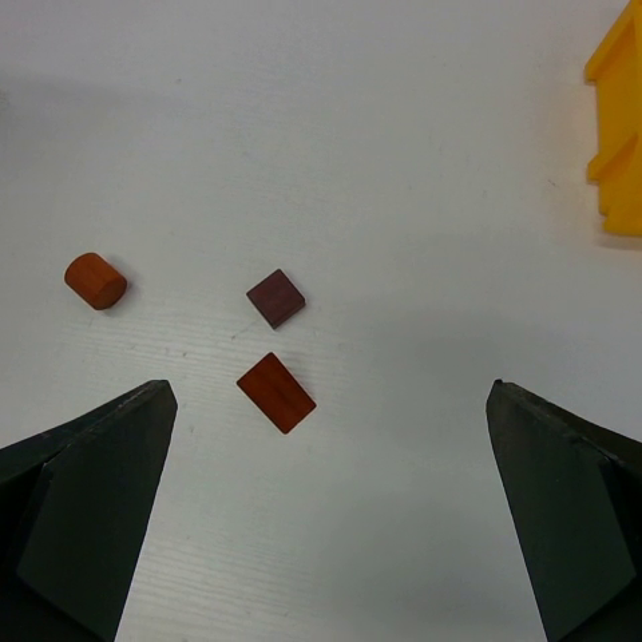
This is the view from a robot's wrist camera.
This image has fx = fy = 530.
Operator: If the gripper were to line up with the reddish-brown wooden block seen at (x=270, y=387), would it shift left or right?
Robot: left
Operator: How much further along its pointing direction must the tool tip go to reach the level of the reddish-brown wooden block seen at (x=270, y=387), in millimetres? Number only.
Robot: 104
